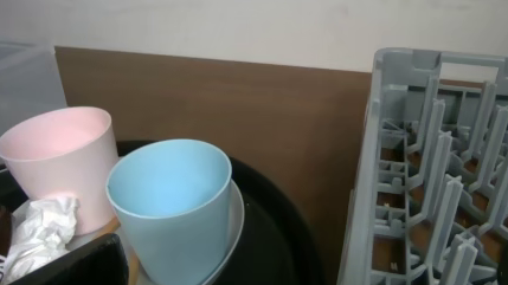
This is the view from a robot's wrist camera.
**Question:** Camera's-eye view: which sideways move, right or left, would risk hitting the small blue cup at pixel (x=169, y=181)?
**Answer:** left

**Question:** Suppose you trimmed away the left half of the picture. Would most of the pink cup at pixel (x=45, y=163) remain?
**Answer:** no

